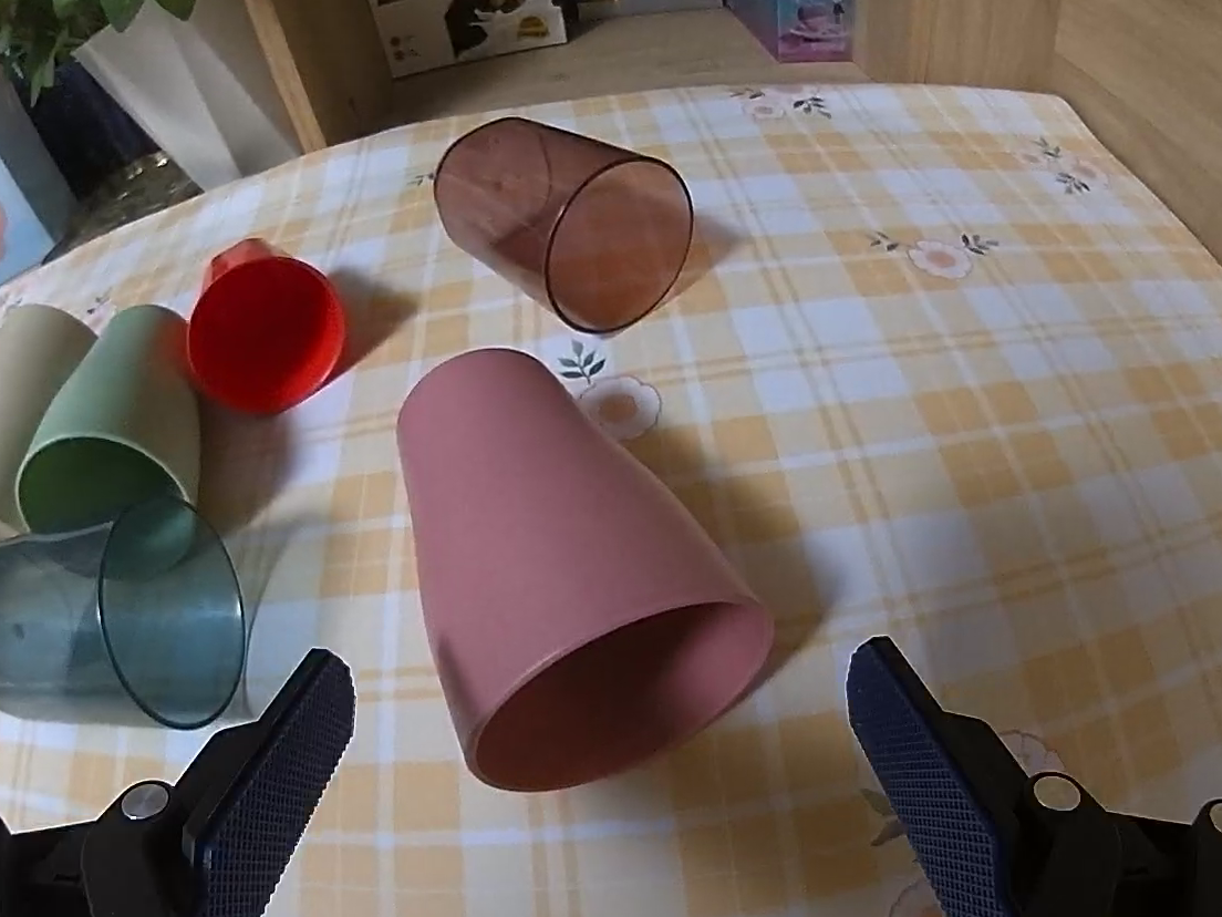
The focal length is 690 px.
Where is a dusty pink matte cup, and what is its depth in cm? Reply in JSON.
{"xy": [590, 625], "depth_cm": 11.6}
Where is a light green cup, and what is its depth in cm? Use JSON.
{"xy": [116, 440], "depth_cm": 18.1}
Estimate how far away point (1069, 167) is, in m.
0.32
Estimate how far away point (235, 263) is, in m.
0.23
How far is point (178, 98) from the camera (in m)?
0.36
